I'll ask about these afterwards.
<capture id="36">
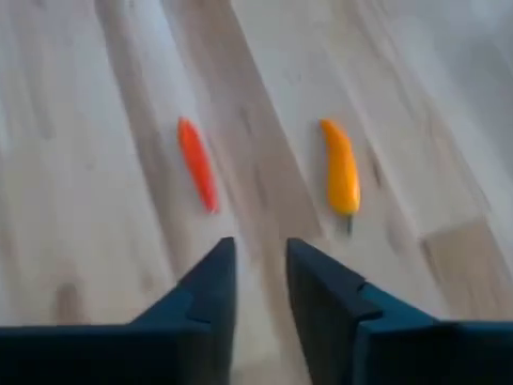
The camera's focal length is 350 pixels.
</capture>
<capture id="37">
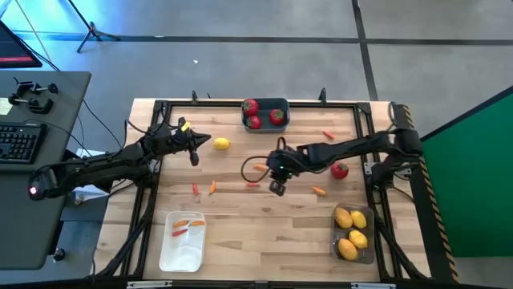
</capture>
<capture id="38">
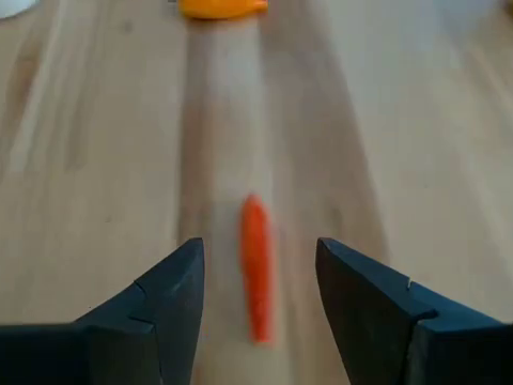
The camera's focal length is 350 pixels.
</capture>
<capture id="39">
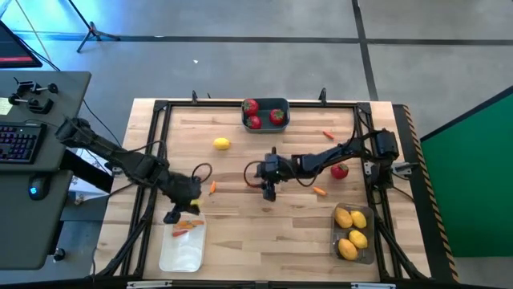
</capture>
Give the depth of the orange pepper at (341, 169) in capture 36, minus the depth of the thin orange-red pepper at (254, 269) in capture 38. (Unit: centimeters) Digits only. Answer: 5.6
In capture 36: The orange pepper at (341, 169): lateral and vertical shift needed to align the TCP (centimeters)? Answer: right by 4.8 / up by 0.1
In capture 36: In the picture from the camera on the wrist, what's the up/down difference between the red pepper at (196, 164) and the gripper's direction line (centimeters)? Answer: up by 0.1
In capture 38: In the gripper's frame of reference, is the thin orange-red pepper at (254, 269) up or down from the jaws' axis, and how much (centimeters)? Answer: down by 1.8
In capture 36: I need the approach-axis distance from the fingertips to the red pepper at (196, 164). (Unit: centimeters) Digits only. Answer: 9.6
